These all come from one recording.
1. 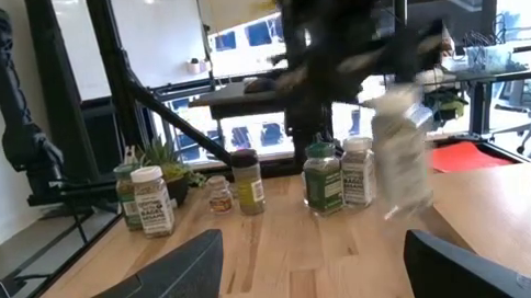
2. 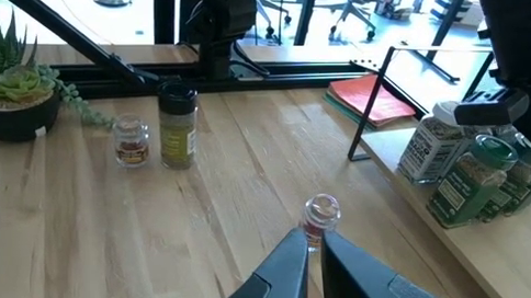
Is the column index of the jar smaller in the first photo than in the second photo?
yes
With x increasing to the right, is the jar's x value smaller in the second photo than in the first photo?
no
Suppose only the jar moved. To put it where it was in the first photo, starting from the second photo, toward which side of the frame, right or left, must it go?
left
